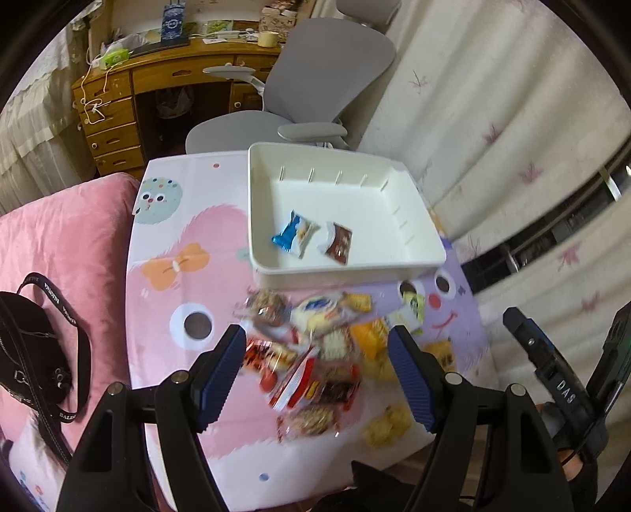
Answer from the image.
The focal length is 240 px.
<question>Give the pixel coordinates of a grey office chair.</question>
<answer>(315, 79)</answer>
<question>Can the camera see the blue-and-white packet right now? True or false?</question>
<answer>true</answer>
<question>Need depth of the point at (370, 126) from the camera. Report lengths in centimetres. A rough figure will do.</question>
<answer>65 cm</answer>
<question>What's the range from the camera to the point at (406, 237), in centimetres? A rough figure will do.</question>
<answer>49 cm</answer>
<question>How long would a straight line from the point at (453, 268) to the cartoon tablecloth @ (177, 256) be, in centimetres? A rough figure will do.</question>
<answer>58 cm</answer>
<question>Say which is more distant from the camera: the pale curtain @ (492, 117) or the point at (451, 154).</question>
<answer>the point at (451, 154)</answer>
